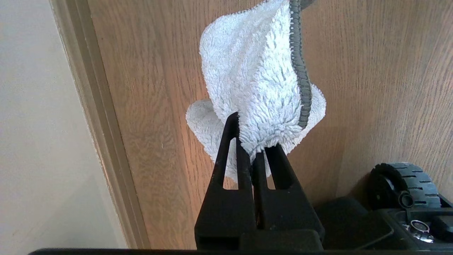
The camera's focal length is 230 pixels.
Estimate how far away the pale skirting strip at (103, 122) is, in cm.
47.5
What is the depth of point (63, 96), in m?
0.37
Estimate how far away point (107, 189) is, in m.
0.48
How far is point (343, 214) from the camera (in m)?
0.47
